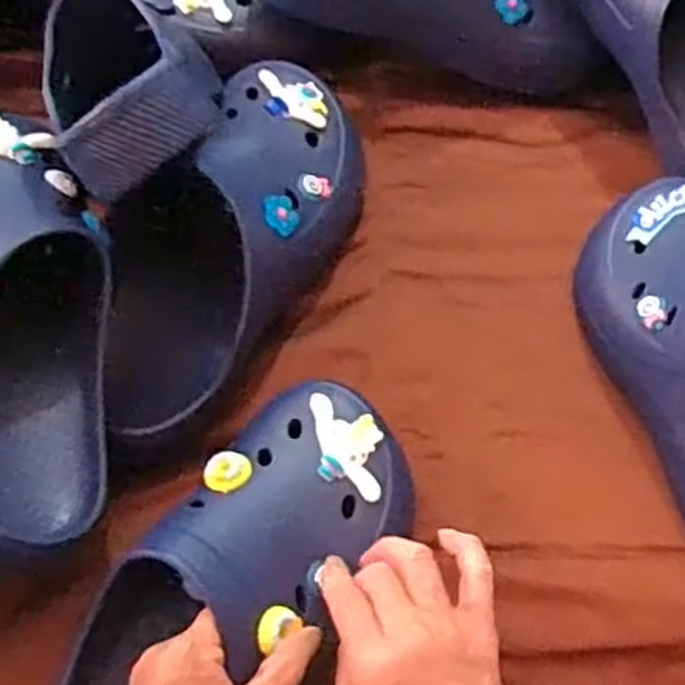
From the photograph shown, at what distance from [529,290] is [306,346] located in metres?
0.163

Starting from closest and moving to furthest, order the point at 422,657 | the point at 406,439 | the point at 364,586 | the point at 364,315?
the point at 422,657 < the point at 364,586 < the point at 406,439 < the point at 364,315

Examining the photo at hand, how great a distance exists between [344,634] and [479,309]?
10.72 inches

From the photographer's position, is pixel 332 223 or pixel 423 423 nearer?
pixel 423 423

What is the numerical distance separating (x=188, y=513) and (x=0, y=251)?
0.159m

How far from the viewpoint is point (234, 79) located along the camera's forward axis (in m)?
0.660

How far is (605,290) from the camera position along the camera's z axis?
0.567 m

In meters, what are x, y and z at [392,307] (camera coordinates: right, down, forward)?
(0.035, -0.022, 0.600)

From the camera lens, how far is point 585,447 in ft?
1.790

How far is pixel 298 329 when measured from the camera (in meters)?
0.577

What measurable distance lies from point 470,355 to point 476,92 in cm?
24.0

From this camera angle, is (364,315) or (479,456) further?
(364,315)

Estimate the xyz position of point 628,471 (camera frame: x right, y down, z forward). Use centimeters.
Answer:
(17.5, 8.0, 53.4)

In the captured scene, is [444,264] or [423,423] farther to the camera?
[444,264]

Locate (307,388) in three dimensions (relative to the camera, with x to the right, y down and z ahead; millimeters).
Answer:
(-19, 27, 504)

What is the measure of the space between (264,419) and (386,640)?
0.508ft

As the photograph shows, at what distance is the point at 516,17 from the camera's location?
0.662m

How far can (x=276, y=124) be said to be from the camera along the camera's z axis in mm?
620

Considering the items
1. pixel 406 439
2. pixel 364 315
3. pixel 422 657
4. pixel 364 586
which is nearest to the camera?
pixel 422 657

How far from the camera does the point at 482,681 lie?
38.8 cm

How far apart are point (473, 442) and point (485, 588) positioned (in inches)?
5.43

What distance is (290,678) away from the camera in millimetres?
411

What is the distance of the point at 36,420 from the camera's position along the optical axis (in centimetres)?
49.5
